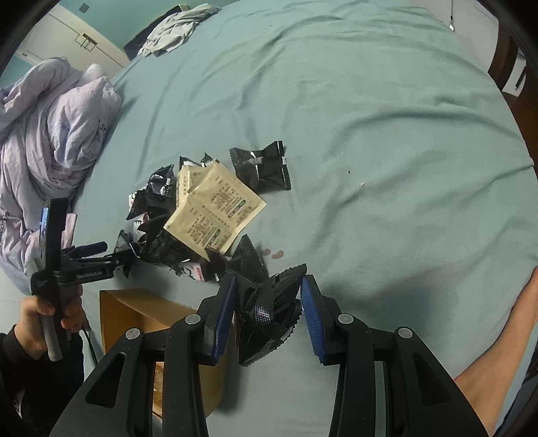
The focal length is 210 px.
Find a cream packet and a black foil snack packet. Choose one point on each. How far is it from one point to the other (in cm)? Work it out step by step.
Cream packet: at (215, 208), depth ≈ 21.7 cm
Black foil snack packet: at (260, 169), depth ≈ 21.0 cm
Offset across the image ≈ 6.2 cm
Depth offset = 21.7 − 21.0 = 0.7 cm
Total distance = √(offset across the image² + depth offset²) = √(6.2² + 0.7²) = 6.2 cm
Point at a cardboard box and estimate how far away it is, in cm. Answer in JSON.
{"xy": [124, 310], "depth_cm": 23.5}
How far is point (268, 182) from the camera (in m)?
0.215
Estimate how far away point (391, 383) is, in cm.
4.7
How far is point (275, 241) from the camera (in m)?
0.215
